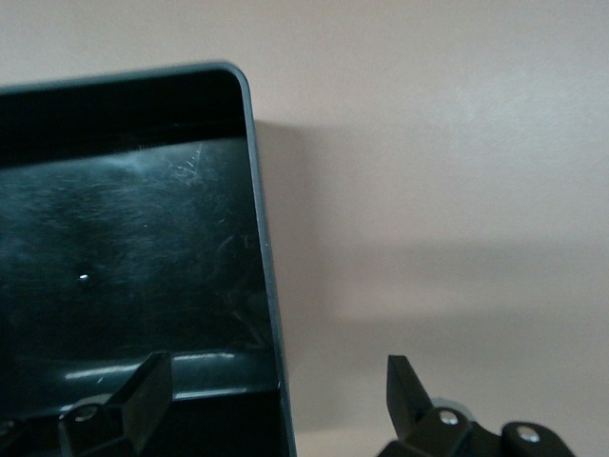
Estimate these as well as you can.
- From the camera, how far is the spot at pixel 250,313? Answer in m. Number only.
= 0.295
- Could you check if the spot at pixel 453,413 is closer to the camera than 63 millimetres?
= no
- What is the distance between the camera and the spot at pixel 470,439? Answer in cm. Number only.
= 9.8
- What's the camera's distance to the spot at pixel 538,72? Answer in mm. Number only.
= 277
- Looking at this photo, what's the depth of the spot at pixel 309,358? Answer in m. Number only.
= 0.301
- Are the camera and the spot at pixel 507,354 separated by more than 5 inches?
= yes
